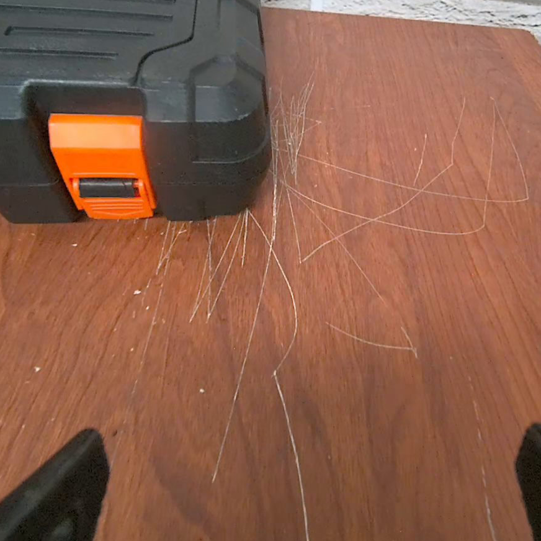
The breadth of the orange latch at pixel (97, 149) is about 1.4 in.
